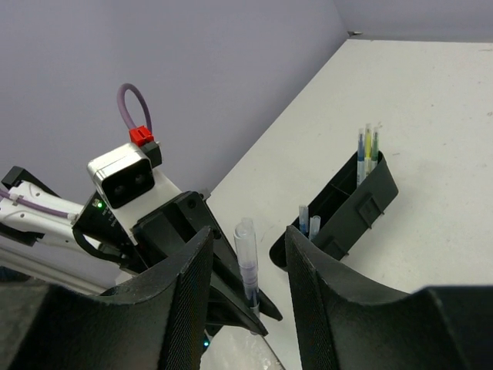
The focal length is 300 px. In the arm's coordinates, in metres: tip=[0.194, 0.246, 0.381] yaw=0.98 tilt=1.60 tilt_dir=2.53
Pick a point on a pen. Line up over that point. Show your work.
Pen: pixel (360, 175)
Where the gripper would land: (420, 364)
Offset right in the image ≈ 0.014 m, after correcting for the viewing angle (in raw pixels, the point is left of the landing spot)
Offset up in the image ≈ 0.263 m
Image right, in the arm's axes = (cos(yaw), sin(yaw)) = (cos(0.98), sin(0.98)) = (0.557, 0.830)
Image up, in the arm's axes = (-sin(yaw), cos(yaw)) = (-0.830, 0.557)
Move = offset right × image right + offset up × image up = 0.014 × (0.557, 0.830) + 0.263 × (-0.830, 0.557) = (-0.210, 0.158) m
New position = tip + move = (0.194, 0.246) + (-0.210, 0.158) = (-0.016, 0.404) m
Length of the move = √((-0.210)² + 0.158²) = 0.263 m
Lined up before the move (within 0.02 m)? 0.263 ≥ 0.02, so no
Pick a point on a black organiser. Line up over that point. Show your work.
Black organiser: pixel (348, 208)
Where the gripper would land: (420, 364)
Offset right in the image ≈ -0.016 m
Offset up in the image ≈ 0.201 m
Image right, in the arm's axes = (cos(yaw), sin(yaw)) = (cos(0.98), sin(0.98)) = (0.557, 0.830)
Image up, in the arm's axes = (-sin(yaw), cos(yaw)) = (-0.830, 0.557)
Move = offset right × image right + offset up × image up = -0.016 × (0.557, 0.830) + 0.201 × (-0.830, 0.557) = (-0.176, 0.099) m
New position = tip + move = (0.194, 0.246) + (-0.176, 0.099) = (0.018, 0.345) m
Length of the move = √((-0.176)² + 0.099²) = 0.202 m
Lined up before the move (within 0.02 m)? 0.202 ≥ 0.02, so no
